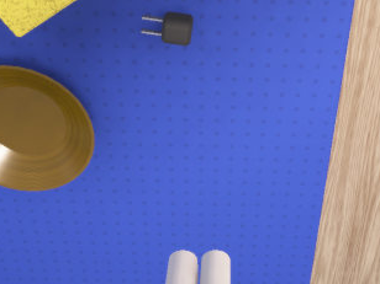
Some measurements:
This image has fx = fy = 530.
Depth reading at the charger at (173,27) (centimeters)? A rough figure will do. Say it as you would aloud.
Answer: Forty-four centimetres.
Camera-to-plate at (17,128) range (centimeters)? A rough figure will do. Say it as you would aloud.
Answer: Fifty-three centimetres.
What depth would a depth sensor at the camera report for point (355,186) (centimeters)? A rough figure will do. Say it as you would aloud.
Answer: One hundred forty-six centimetres.
How far does the camera sit from point (28,44) (centimeters)? A rough figure will do. Say it as you would aloud.
Answer: Forty-nine centimetres.
Please verify whether the lens is less than 70 centimetres from point (321,143). Answer yes or no.
Answer: Yes.
Along the optical axis, what's the offset from point (357,68) to point (333,253) (centimeters)? A rough figure will do. Say it as you would aloud.
Answer: Thirty-five centimetres.
What's the camera depth reading for point (74,165) (centimeters)? A rough figure will do. Say it as you would aloud.
Answer: Fifty-four centimetres.
Length of the straight line joining the plate at (17,128) and the charger at (173,27) (centimeters)? A rough figure will do. Say it as you would aloud.
Answer: Twenty centimetres.
